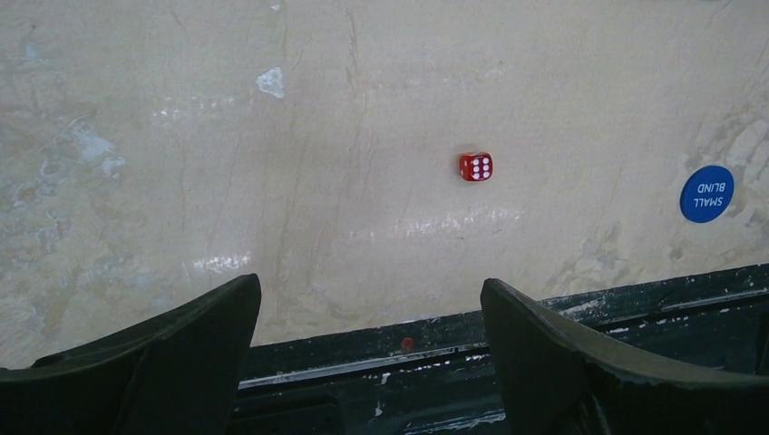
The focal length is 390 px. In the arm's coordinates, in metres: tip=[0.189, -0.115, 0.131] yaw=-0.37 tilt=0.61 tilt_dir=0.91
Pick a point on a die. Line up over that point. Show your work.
Die: at (474, 167)
Going straight down, the gripper lands at: (341, 209)
Offset right in the picture ≈ 0.087 m
Offset up in the picture ≈ 0.030 m
Picture right, in the arm's axes = (cos(yaw), sin(yaw)) = (cos(-0.37), sin(-0.37)) = (0.932, -0.362)
Picture up, in the arm's axes = (-sin(yaw), cos(yaw)) = (0.362, 0.932)
Move = offset right · picture right + offset up · picture up = 0.087 · (0.932, -0.362) + 0.030 · (0.362, 0.932) = (0.092, -0.004) m
Goal = tip + move = (0.189, -0.115) + (0.092, -0.004) = (0.281, -0.119) m
Length of the move = √(0.092² + (-0.004)²) = 0.092 m
Lined up before the move (within 0.02 m)? 0.092 ≥ 0.02, so no
